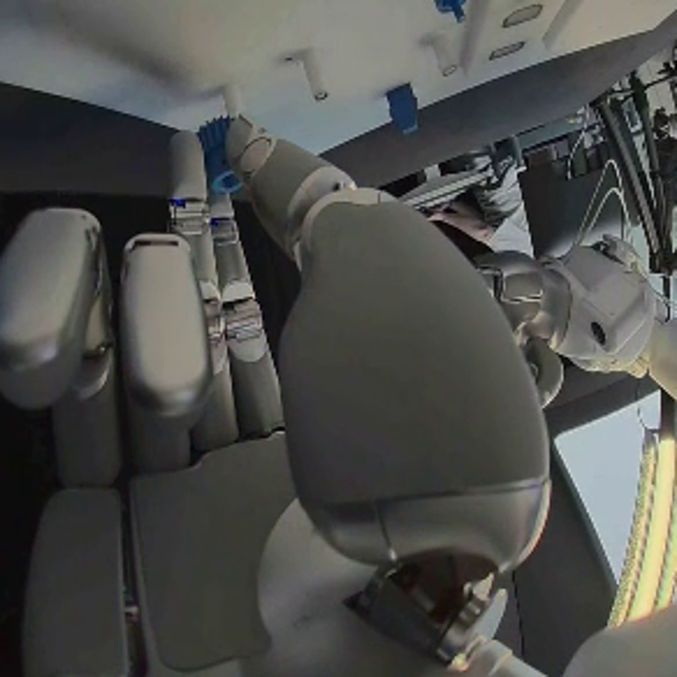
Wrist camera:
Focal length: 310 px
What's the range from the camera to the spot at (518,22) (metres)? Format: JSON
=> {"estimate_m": 0.118}
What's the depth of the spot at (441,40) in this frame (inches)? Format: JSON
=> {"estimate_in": 5.2}
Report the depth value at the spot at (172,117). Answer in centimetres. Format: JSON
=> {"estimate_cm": 12.2}
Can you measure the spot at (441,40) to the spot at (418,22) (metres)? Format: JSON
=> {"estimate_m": 0.026}
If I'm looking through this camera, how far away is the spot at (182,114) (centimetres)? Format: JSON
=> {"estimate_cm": 12.3}
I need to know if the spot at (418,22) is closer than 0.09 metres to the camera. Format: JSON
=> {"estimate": false}
